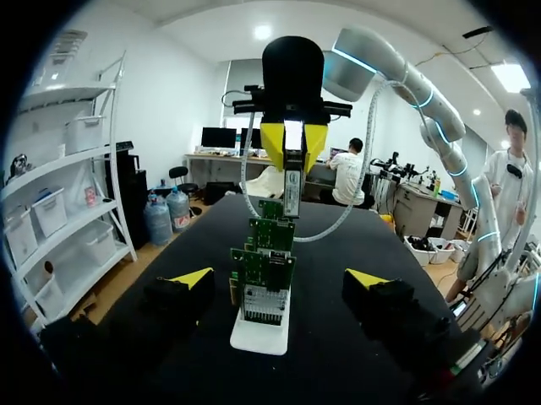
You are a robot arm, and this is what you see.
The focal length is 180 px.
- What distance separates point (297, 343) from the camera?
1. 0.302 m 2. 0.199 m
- 2.
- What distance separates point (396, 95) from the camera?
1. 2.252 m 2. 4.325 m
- 1.
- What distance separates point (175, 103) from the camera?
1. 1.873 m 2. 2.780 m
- 1.
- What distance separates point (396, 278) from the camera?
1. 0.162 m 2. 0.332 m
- 2.
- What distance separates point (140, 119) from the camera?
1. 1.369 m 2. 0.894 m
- 1.
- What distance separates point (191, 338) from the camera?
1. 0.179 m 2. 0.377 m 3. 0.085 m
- 1.
